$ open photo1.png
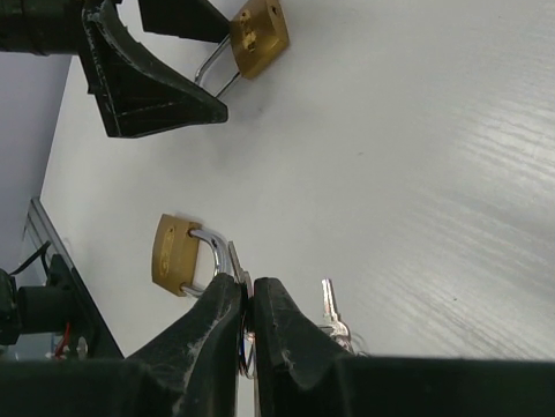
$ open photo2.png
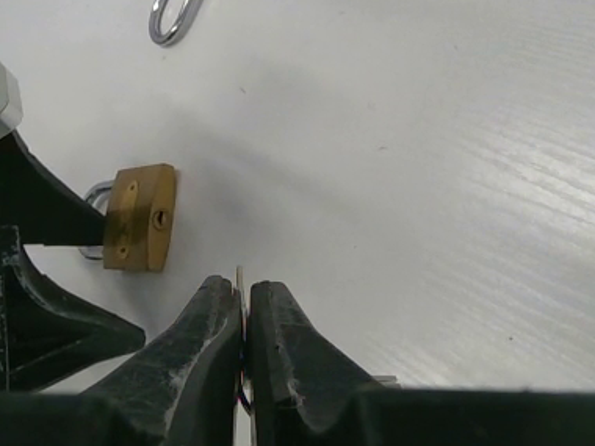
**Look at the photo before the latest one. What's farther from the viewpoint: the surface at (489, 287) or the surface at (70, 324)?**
The surface at (70, 324), I'd say.

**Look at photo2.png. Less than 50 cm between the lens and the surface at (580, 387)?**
yes

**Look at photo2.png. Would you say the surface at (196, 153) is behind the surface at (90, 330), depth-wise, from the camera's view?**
yes

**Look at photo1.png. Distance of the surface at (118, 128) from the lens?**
The depth is 30.9 cm.

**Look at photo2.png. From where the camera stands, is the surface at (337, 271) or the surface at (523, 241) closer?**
the surface at (523, 241)

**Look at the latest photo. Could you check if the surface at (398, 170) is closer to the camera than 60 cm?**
yes

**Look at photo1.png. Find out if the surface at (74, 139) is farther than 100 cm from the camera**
no

